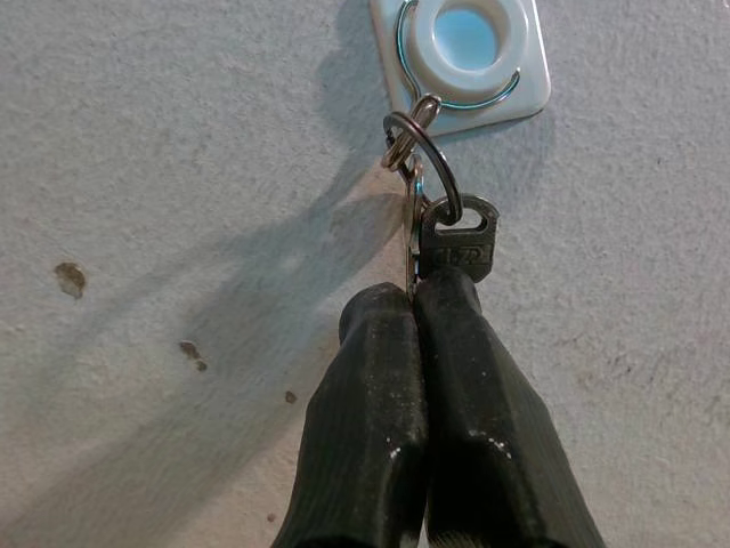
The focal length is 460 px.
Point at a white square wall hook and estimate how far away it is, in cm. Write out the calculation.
Position in the image: (470, 51)
Edge pixels: (384, 71), (542, 42)
Size in the image = sqrt((542 - 384)**2 + (71 - 42)**2) = 161 px
Real size ~ 4.4 cm
Distance from the camera = focal length * real size / size in the image = 460 * 4.4 / 161 = 12.6 cm
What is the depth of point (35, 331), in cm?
12.5
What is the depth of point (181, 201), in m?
0.124
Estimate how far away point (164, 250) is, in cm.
12.5
